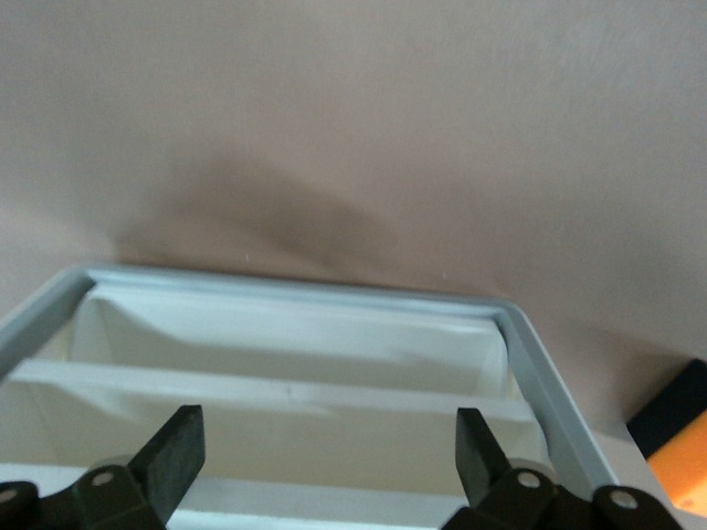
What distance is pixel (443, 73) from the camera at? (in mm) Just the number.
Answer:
211
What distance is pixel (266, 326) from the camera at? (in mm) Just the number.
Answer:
265
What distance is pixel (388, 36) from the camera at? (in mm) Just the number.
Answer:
204
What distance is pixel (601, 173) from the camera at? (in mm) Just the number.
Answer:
231
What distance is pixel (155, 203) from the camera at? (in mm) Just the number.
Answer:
255
